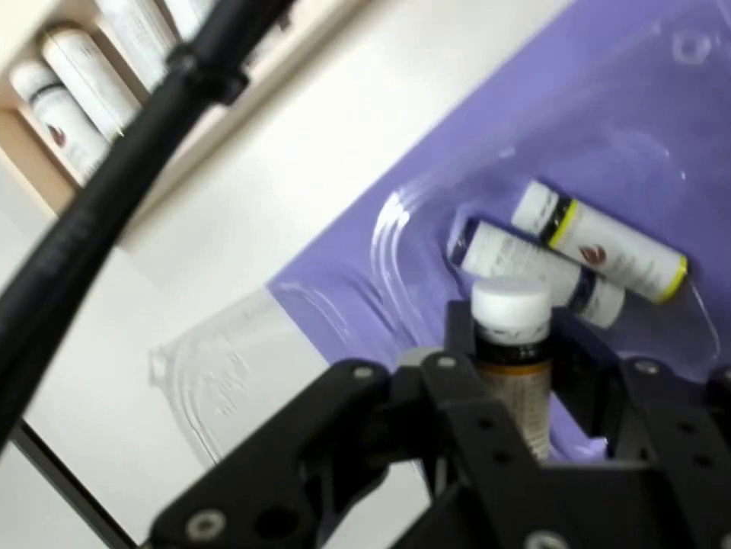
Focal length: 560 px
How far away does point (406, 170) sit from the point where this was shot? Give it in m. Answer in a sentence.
The estimated depth of point (406, 170) from the camera is 0.275 metres.
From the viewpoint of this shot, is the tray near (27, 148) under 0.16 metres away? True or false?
false
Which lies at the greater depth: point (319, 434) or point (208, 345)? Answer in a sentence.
In terms of distance to the camera, between point (319, 434) and point (208, 345) the larger belongs to point (208, 345).
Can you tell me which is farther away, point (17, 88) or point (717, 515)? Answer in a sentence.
Comparing point (17, 88) with point (717, 515), the object at greater depth is point (17, 88).
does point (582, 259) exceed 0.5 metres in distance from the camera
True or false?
false
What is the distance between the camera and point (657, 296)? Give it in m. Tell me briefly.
Point (657, 296) sits 0.238 metres from the camera.
